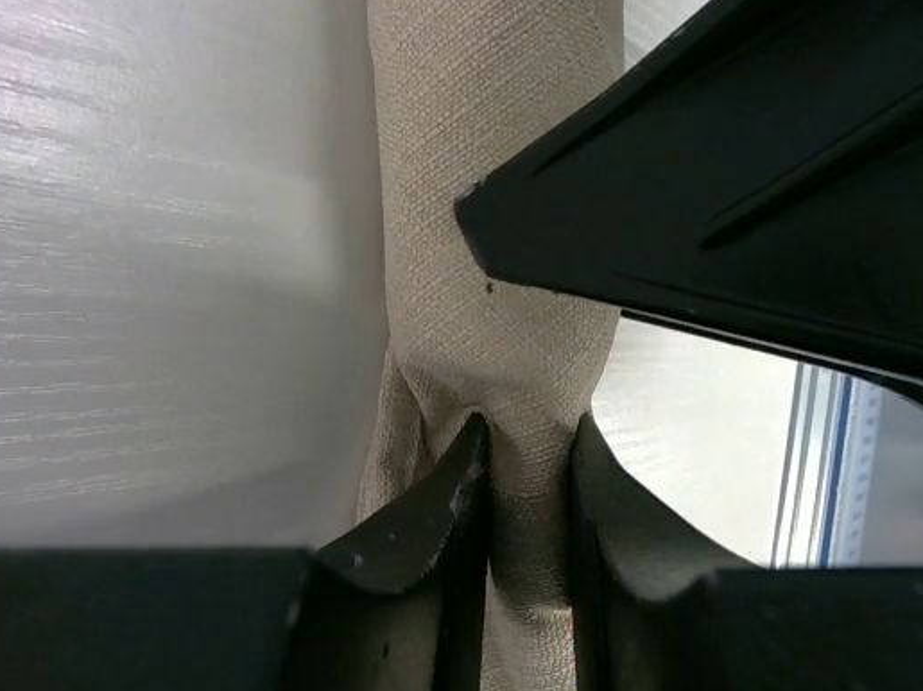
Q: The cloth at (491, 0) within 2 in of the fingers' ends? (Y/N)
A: N
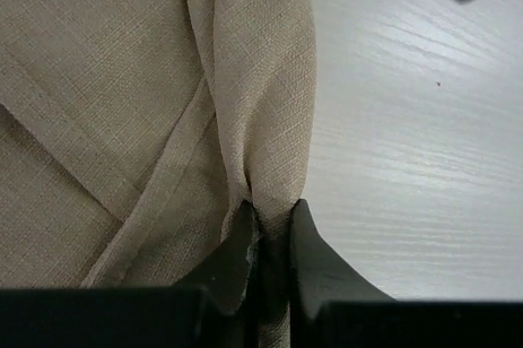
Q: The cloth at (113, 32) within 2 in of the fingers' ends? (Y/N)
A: N
